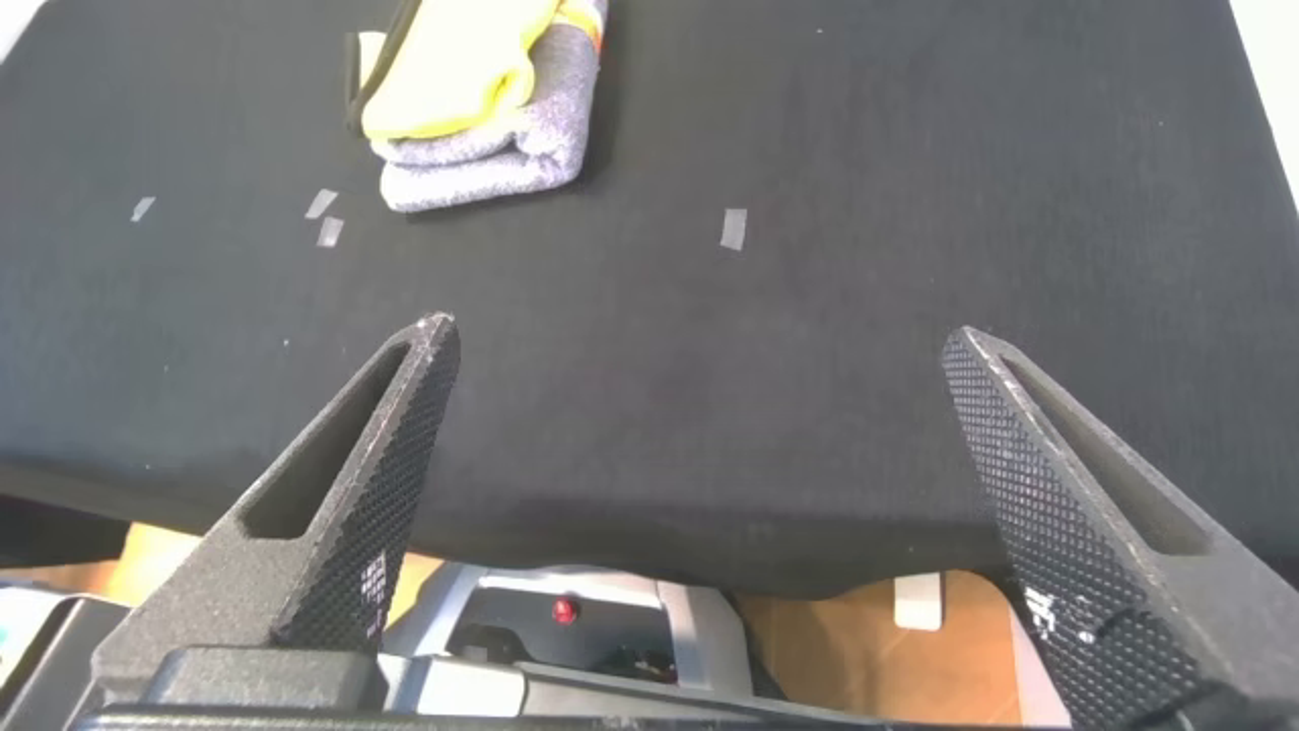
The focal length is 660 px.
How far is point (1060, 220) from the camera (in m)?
0.36
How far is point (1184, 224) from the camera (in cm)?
34.3
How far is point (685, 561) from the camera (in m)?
0.35
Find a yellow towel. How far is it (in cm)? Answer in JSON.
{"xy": [461, 78], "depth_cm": 42.8}
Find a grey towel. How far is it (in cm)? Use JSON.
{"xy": [516, 155], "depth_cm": 45.8}
